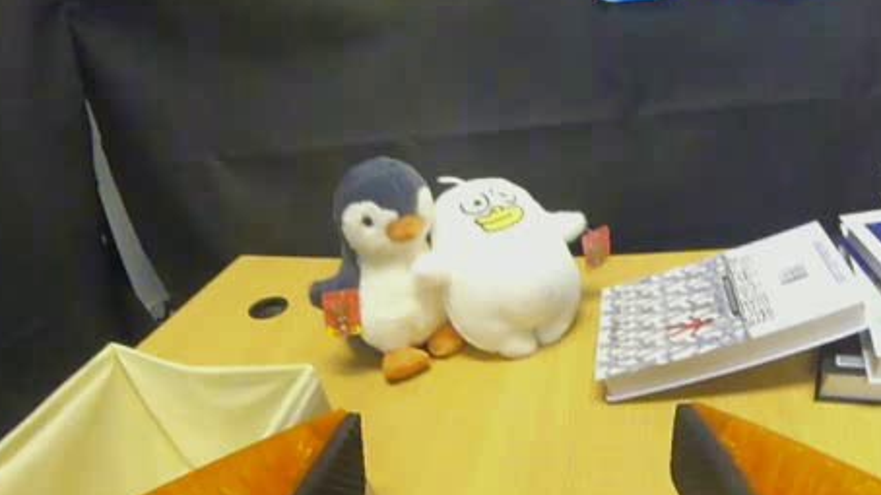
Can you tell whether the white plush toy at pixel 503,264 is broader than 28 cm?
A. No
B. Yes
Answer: A.
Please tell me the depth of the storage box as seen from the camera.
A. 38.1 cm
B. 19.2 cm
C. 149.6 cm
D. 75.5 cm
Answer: A.
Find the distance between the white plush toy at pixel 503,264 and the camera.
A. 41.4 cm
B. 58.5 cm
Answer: B.
